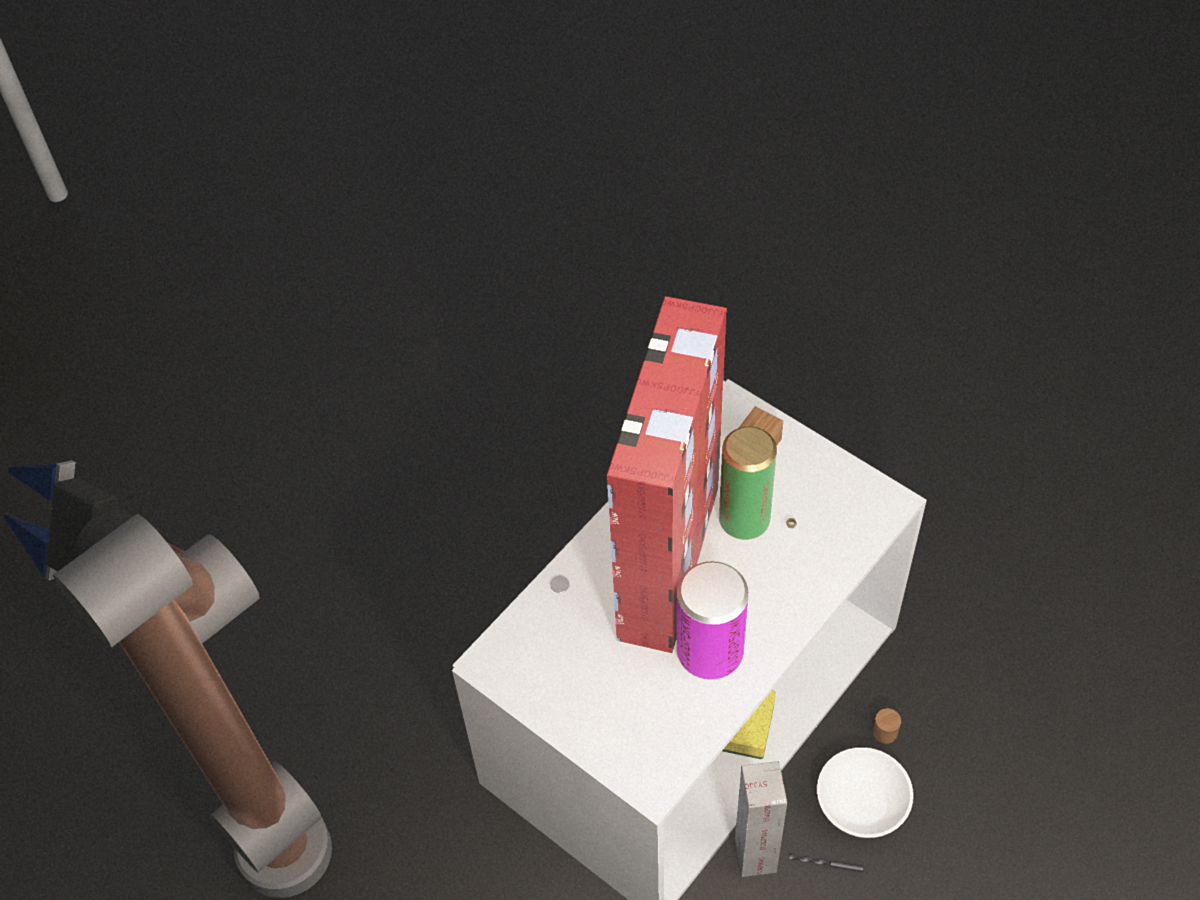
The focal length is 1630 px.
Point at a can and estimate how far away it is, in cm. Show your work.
Location: (711, 619)
Endpoints: (677, 619), (746, 621)
Span in the image = √((746 − 677)² + (621 − 619)²) = 69 px
Actual span ≈ 6.3 cm
Depth = focal length × actual span ÷ span in the image = 1630 × 6.3 ÷ 69 = 148.8 cm
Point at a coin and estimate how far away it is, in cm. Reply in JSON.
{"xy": [559, 584], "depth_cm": 164.6}
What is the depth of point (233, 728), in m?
1.538
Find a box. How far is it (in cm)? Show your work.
Location: (760, 818)
Endpoints: (737, 816), (783, 821)
Span in the image = √((783 − 737)² + (821 − 816)²) = 46 px
Actual span ≈ 4.6 cm
Depth = focal length × actual span ÷ span in the image = 1630 × 4.6 ÷ 46 = 163.0 cm
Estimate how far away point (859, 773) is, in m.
1.809
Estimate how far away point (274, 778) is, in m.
1.643
